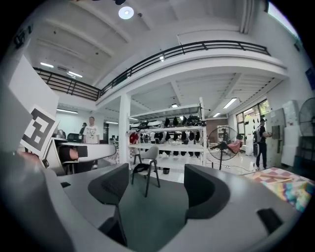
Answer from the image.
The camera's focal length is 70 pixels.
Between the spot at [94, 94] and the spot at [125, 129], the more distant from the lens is the spot at [94, 94].
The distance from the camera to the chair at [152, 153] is 1.44 meters.
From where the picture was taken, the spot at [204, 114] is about 1.19 meters away.
